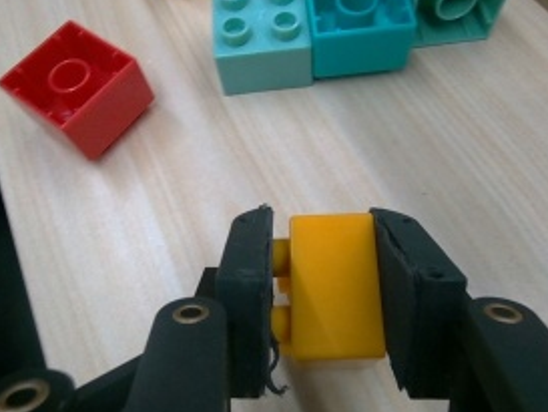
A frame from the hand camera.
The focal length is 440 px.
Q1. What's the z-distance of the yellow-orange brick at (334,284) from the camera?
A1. roughly 3.6 inches

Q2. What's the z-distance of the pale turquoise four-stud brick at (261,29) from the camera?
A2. roughly 5.6 inches

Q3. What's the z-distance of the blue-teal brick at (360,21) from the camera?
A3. roughly 5.5 inches

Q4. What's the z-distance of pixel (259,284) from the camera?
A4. roughly 2.9 inches

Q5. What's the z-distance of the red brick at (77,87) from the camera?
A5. roughly 5.3 inches

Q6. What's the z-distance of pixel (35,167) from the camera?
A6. roughly 5.9 inches

